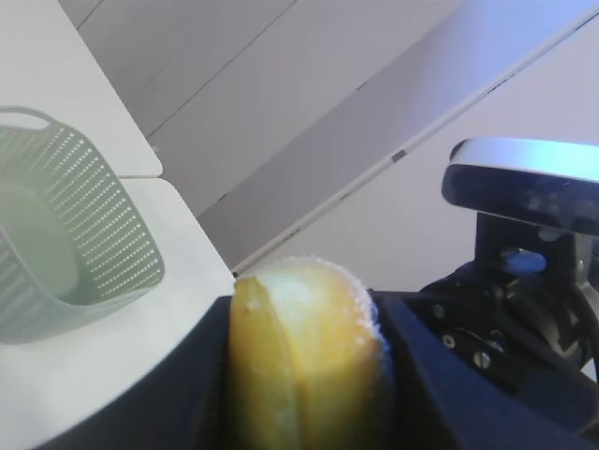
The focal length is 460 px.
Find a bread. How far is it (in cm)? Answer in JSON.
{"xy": [311, 386], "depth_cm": 8.2}
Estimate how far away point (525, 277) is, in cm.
20.8
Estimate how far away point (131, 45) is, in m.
1.406
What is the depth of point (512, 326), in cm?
18.9
